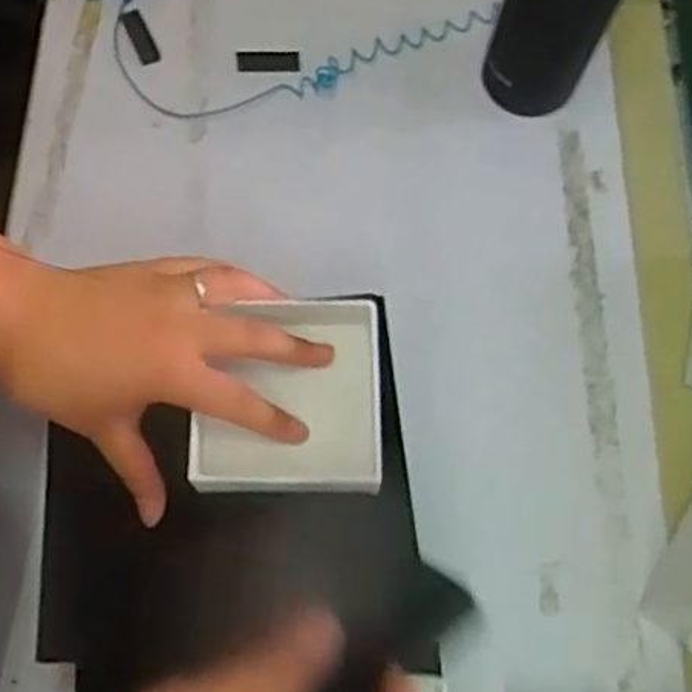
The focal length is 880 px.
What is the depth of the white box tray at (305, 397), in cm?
43.4
